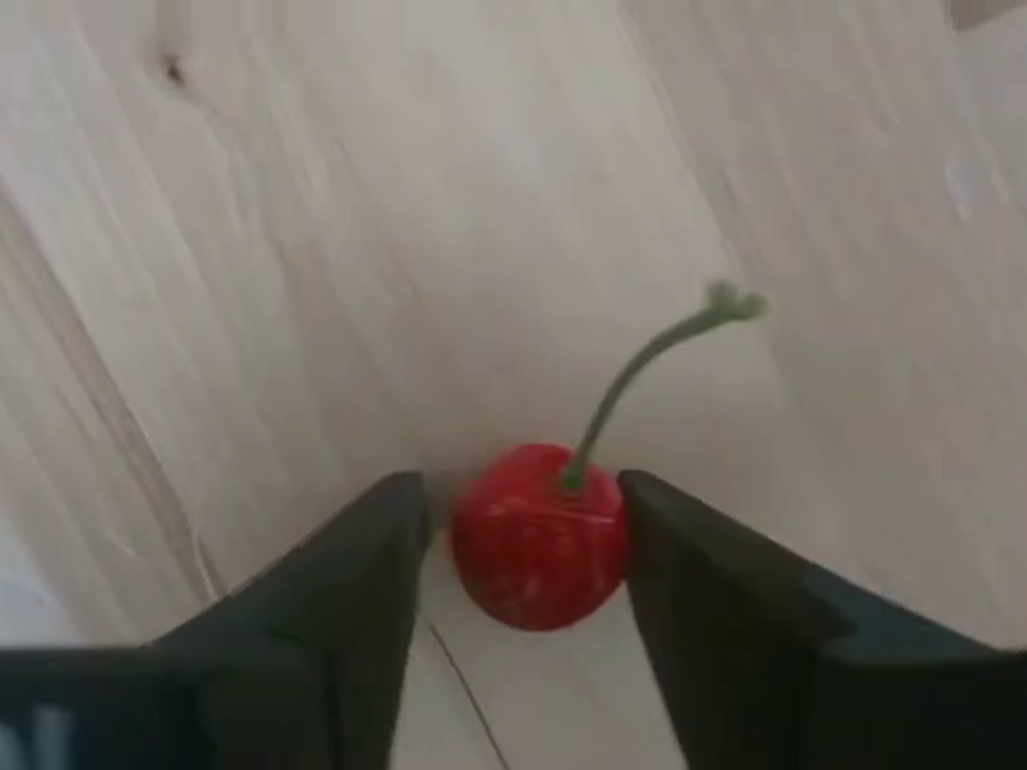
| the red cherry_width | 2.4 cm |
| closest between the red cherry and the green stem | The red cherry |
